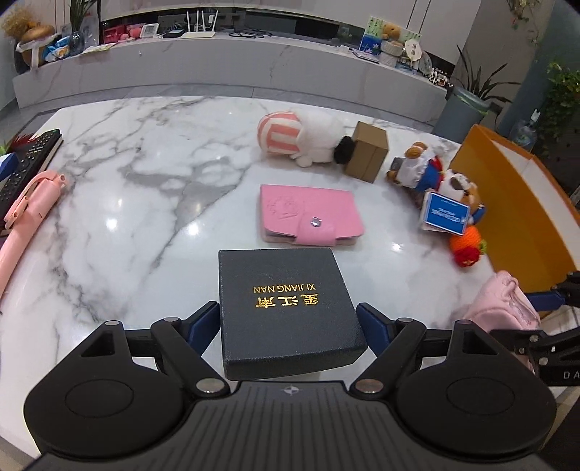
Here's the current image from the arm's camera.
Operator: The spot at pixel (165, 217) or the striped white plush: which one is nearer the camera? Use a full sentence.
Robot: Of the spot at pixel (165, 217) and the striped white plush, the camera is closer to the spot at pixel (165, 217).
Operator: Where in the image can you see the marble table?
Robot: (145, 203)
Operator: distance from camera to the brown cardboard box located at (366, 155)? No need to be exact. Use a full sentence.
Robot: The brown cardboard box located at (366, 155) has a depth from the camera of 316 mm.
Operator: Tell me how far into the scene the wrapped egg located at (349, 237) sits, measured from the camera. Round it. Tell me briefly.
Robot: I don't see a wrapped egg.
